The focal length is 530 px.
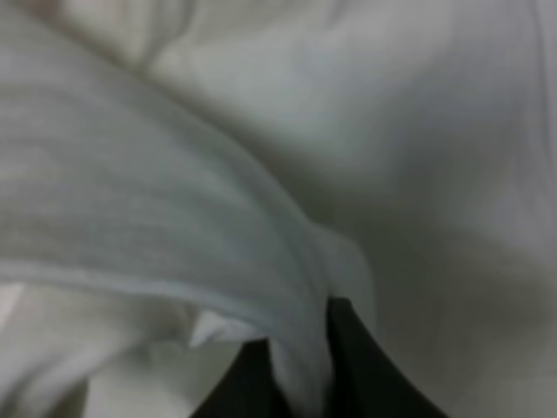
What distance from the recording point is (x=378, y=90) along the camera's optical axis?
0.232 m

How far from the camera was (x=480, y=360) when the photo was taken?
258 mm

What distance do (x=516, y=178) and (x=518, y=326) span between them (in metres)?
0.073

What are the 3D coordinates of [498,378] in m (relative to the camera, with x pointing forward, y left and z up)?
(0.262, -0.108, -0.084)

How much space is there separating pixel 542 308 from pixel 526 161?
0.074 metres

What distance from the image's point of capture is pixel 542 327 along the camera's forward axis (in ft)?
0.878

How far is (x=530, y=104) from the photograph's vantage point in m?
0.256

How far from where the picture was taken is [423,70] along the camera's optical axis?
0.778 feet

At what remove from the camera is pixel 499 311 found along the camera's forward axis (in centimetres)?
25.9

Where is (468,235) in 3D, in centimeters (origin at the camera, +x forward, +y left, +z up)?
(25.1, -9.0, -1.4)

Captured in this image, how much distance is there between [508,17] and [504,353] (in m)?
0.161

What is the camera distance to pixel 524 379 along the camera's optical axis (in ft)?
0.875

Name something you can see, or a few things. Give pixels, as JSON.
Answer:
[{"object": "white cloth", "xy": [218, 174]}]

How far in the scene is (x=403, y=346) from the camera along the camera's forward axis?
0.246 metres

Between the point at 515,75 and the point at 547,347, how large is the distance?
0.136 metres
